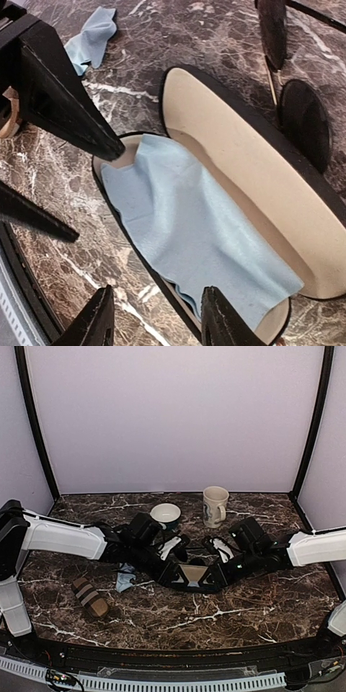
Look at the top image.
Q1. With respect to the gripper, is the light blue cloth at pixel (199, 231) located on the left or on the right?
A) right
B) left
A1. A

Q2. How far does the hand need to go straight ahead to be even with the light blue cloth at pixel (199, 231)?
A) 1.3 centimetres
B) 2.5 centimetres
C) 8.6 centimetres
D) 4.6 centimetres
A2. D

